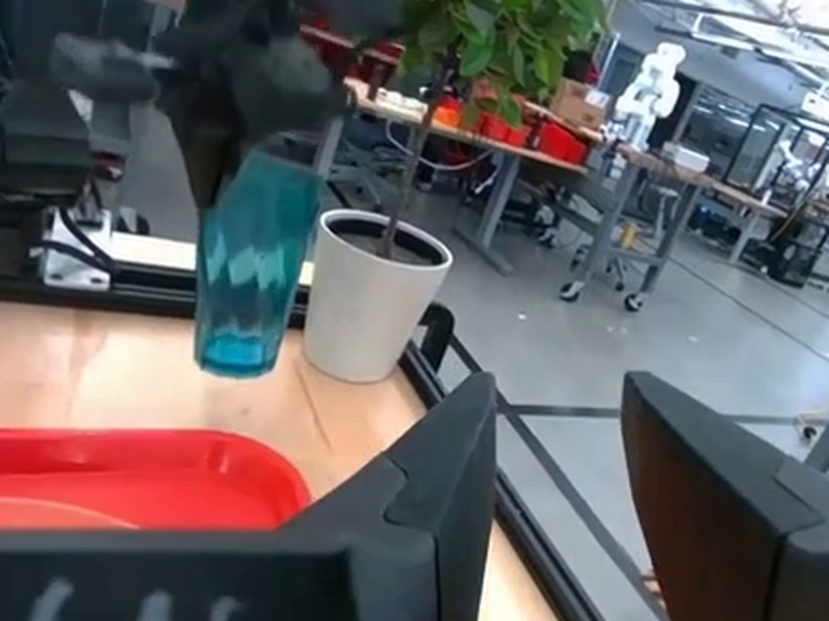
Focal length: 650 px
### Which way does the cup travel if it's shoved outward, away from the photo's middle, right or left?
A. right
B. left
B. left

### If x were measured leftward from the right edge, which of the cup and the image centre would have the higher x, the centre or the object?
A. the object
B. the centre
A. the object

